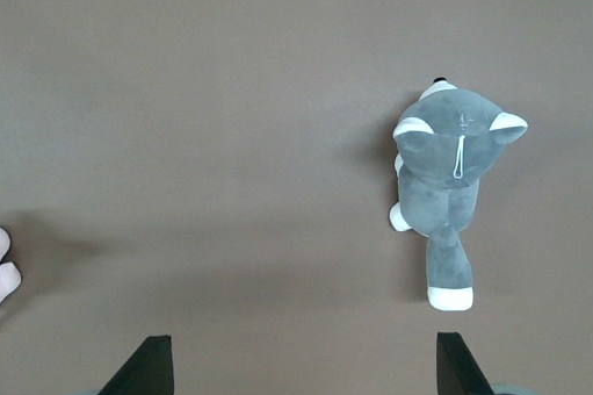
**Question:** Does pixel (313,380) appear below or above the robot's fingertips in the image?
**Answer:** Pixel (313,380) appears below the robot's fingertips in the image.

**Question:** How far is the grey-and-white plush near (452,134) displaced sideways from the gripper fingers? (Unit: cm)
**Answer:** I need to move sideways to line up with the grey-and-white plush near (452,134), and the move is 13.5 centimetres right.

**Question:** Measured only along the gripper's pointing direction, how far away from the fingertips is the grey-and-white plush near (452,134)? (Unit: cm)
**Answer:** The fingertips would draw even with the grey-and-white plush near (452,134) after a forward move of 30.8 centimetres.

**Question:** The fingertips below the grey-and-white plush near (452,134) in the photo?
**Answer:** Yes.

